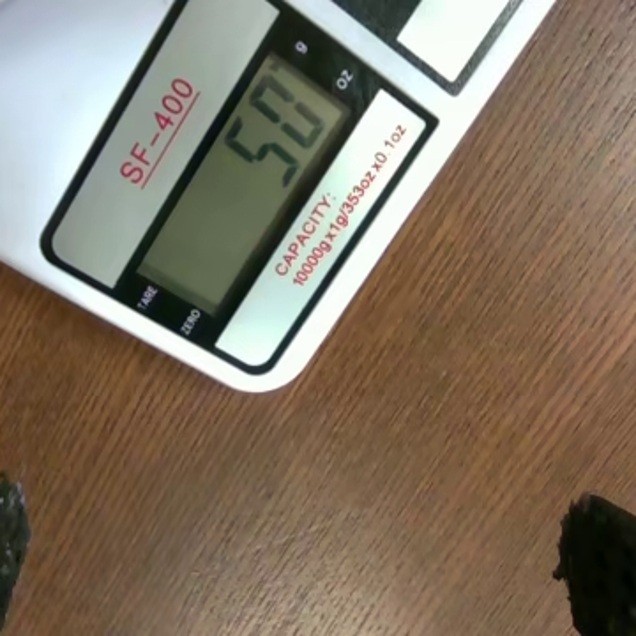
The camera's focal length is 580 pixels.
Determine whether the scale located at (184,151) is within 100 mm of the end-effector fingertips.
=> Yes.
From where the fingers are now, what move reaches the display located at (274,140)? Give all three directions. Give it in mm.
=> left by 6, up by 54, forward by 50
